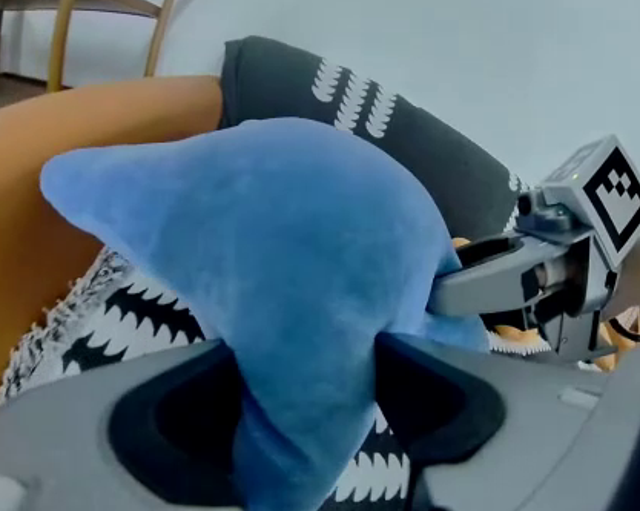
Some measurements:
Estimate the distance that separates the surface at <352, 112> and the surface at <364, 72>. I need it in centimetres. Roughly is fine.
They're about 11 centimetres apart.
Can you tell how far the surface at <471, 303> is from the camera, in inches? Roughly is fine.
Estimated at 5 inches.
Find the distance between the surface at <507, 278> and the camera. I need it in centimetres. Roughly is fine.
Maybe 12 centimetres.
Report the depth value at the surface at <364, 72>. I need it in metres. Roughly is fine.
0.40 metres, roughly.
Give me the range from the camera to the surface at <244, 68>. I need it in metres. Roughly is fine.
The surface at <244, 68> sits about 0.34 metres away.
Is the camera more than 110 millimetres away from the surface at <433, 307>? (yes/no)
yes
